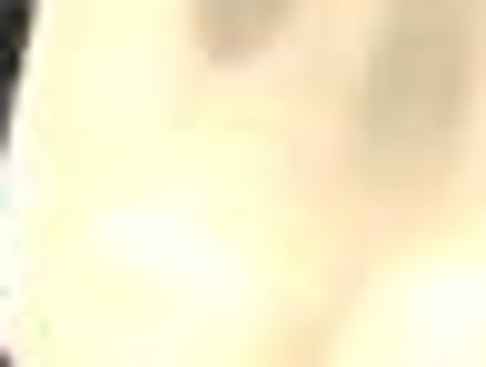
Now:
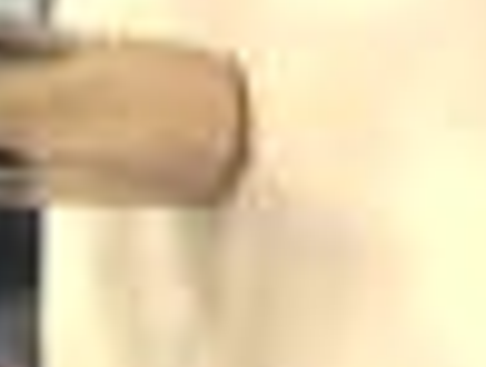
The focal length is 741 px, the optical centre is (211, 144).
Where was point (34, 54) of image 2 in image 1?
out of view
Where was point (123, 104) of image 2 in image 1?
out of view
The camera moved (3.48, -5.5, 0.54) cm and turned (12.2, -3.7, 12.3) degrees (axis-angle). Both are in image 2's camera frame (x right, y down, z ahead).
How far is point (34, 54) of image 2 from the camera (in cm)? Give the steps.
Match in image 1: out of view, so can't triangulate
Depth by eye ≈ 37.7 cm
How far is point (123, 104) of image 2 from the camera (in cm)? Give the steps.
Match in image 1: out of view, so can't triangulate
Depth by eye ≈ 39.5 cm
